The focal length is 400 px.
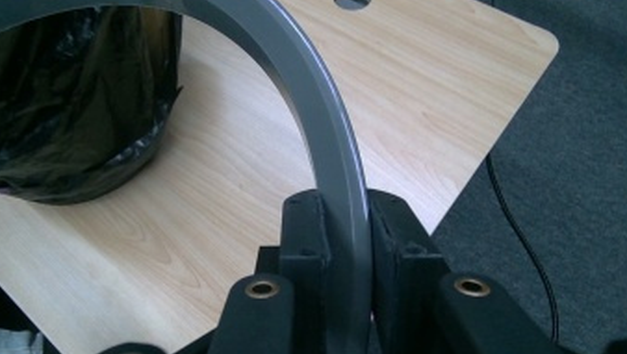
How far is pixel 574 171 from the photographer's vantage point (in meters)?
1.132

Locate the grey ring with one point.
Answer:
(319, 139)

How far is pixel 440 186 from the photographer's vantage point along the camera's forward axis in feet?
1.334

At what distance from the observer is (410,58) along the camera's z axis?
1.594 feet

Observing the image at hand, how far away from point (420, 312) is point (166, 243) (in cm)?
35.5

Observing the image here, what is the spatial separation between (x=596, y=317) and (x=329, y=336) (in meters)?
1.131

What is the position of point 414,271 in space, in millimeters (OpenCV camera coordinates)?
(18, 17, 73)

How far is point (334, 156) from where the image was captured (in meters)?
0.095

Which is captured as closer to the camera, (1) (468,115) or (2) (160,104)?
(2) (160,104)

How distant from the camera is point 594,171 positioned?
113.0 centimetres

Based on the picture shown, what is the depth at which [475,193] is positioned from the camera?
1.109 metres

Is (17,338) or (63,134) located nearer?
(63,134)

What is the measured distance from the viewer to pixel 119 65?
0.311m

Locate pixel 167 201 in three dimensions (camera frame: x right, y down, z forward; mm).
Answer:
(-149, 25, 409)

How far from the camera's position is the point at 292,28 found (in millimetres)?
105

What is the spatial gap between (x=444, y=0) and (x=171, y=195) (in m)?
0.415

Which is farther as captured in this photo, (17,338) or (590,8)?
(590,8)

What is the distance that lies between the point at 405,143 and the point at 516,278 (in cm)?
75.3
